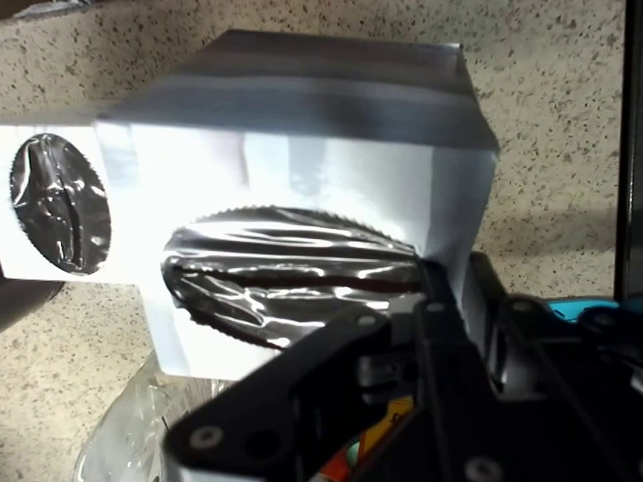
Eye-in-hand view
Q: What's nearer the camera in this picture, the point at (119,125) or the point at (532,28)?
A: the point at (119,125)
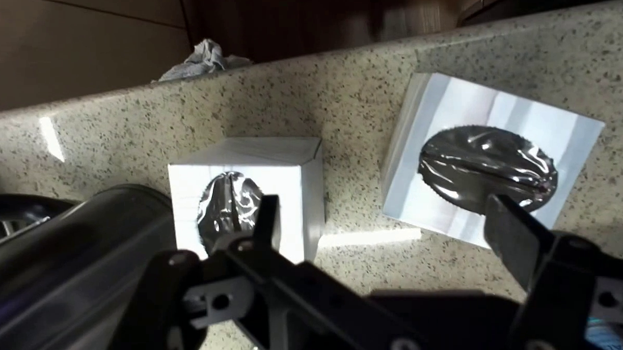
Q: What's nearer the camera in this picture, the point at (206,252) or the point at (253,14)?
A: the point at (206,252)
